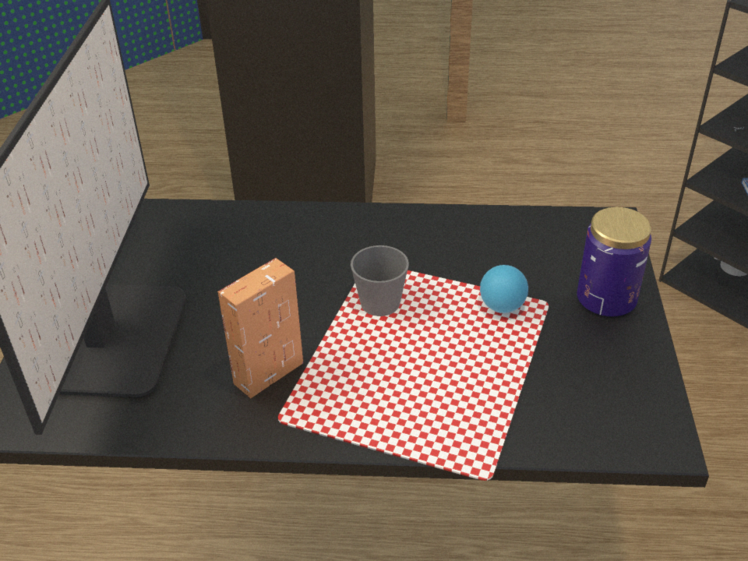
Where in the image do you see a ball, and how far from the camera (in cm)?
[504, 288], 130.1 cm

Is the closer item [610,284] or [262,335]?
[262,335]

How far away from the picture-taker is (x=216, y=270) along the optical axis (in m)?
1.437

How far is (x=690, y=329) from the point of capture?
252.7 centimetres

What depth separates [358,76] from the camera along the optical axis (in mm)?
2407

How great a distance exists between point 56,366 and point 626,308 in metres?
0.783

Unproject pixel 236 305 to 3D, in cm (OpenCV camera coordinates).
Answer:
(-16.8, 3.0, 112.3)

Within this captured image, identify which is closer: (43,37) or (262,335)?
(262,335)

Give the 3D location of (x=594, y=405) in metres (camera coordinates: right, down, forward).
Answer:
(0.292, 0.165, 1.214)

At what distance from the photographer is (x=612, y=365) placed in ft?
4.160

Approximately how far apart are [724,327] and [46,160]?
200.8cm

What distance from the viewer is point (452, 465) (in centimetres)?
114.0

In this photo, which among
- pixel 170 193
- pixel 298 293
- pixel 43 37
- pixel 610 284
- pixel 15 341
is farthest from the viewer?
pixel 43 37

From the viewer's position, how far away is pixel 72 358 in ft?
3.807

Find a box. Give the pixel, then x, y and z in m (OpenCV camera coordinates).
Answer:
(262, 326), at (-0.143, 0.059, 1.178)

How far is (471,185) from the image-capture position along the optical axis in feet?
10.049

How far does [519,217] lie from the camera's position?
1527mm

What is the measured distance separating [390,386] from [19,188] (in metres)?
0.533

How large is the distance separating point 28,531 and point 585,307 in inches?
55.52
